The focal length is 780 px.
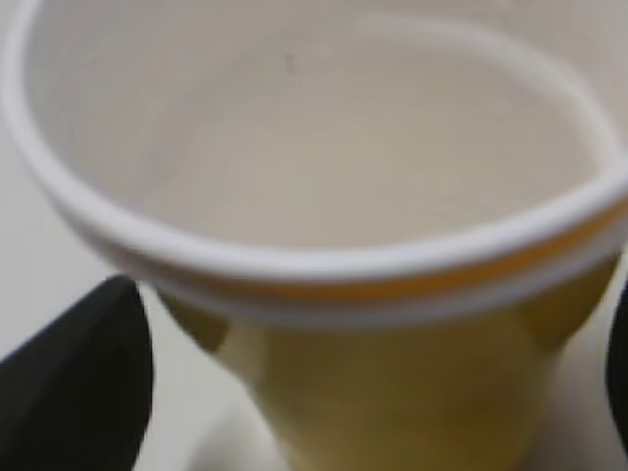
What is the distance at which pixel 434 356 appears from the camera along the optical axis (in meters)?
0.072

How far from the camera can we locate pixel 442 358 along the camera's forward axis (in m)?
0.073

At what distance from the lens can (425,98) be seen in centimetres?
11.8

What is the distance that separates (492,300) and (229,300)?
0.021 metres

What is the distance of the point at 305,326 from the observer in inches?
2.49

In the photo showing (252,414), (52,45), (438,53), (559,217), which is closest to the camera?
(559,217)

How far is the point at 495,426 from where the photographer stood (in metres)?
0.104

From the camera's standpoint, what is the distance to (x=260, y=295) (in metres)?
0.061

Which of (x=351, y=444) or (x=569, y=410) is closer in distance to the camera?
(x=351, y=444)

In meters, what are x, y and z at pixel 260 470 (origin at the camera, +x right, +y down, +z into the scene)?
(-0.009, 0.039, 0.135)

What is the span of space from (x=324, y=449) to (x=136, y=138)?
0.151 ft

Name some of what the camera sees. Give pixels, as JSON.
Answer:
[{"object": "paper cup", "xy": [370, 140]}]

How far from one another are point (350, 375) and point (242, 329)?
0.48 inches

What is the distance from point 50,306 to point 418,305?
0.118 meters

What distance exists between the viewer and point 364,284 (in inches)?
2.30

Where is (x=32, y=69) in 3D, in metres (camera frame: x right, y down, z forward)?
(-0.028, -0.017, 0.082)

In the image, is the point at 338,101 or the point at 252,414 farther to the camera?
the point at 252,414

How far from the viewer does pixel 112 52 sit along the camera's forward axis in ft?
0.314
